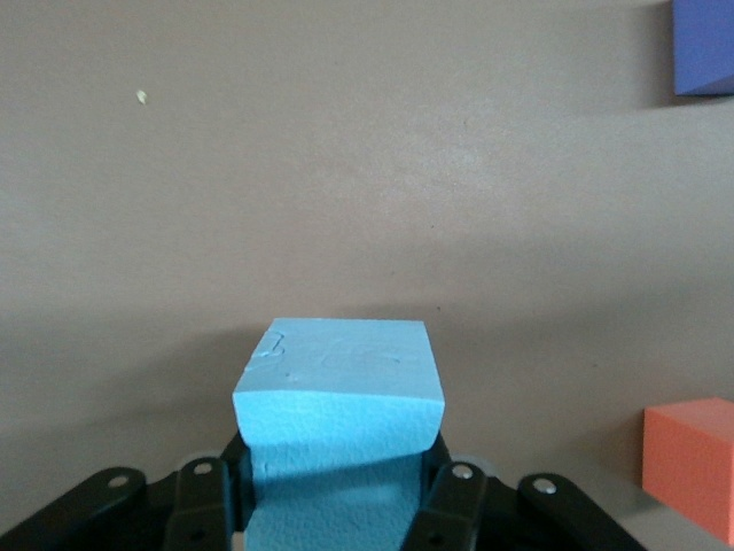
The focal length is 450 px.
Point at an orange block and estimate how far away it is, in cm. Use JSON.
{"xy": [689, 435], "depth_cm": 27.2}
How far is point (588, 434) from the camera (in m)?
0.295
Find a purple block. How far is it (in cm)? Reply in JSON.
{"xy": [702, 22], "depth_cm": 27.6}
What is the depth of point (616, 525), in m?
0.095
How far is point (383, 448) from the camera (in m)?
0.121
